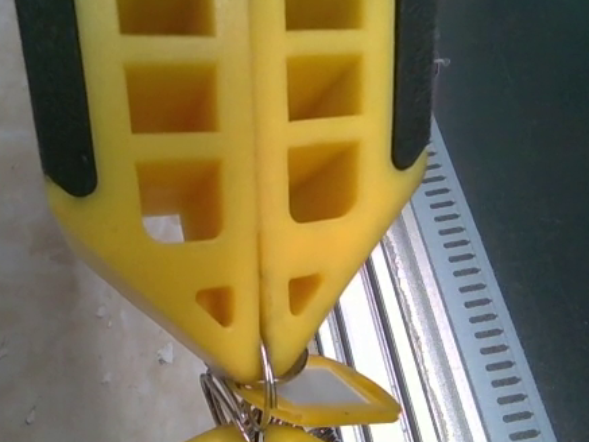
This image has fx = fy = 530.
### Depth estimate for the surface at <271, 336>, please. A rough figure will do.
Approximately 7 centimeters

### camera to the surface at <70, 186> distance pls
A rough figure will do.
Approximately 6 centimeters

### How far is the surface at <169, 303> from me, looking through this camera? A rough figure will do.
Approximately 7 centimeters

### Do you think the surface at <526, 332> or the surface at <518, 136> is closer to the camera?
The surface at <526, 332>

